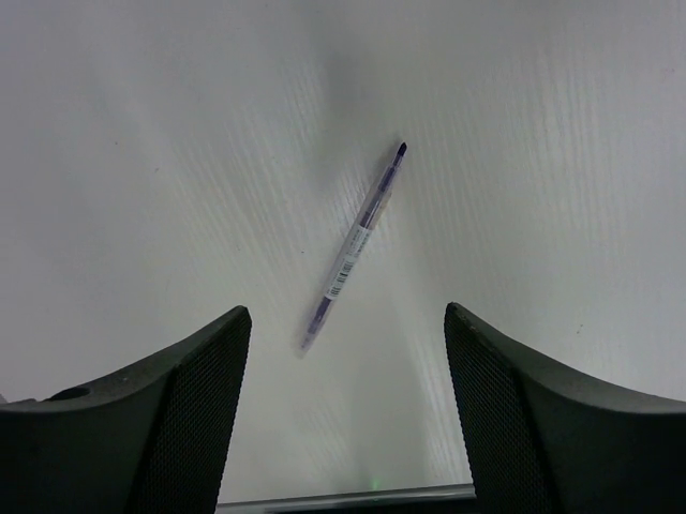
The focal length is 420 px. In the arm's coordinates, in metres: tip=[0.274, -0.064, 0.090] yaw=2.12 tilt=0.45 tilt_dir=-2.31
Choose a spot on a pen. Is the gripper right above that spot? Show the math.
Pen: at (379, 193)
Spot straight below the gripper: (367, 226)
Offset right in the image ≈ 0.007 m
Offset up in the image ≈ 0.018 m
Image right, in the arm's axes = (cos(yaw), sin(yaw)) = (cos(2.12), sin(2.12)) = (-0.522, 0.853)
Image up, in the arm's axes = (-sin(yaw), cos(yaw)) = (-0.853, -0.522)
Move = offset right × image right + offset up × image up = 0.007 × (-0.522, 0.853) + 0.018 × (-0.853, -0.522) = (-0.019, -0.003) m
Goal = tip + move = (0.274, -0.064) + (-0.019, -0.003) = (0.255, -0.067) m
Length of the move = √((-0.019)² + (-0.003)²) = 0.019 m
Lined up (within 0.02 m)? 0.019 < 0.02, so yes
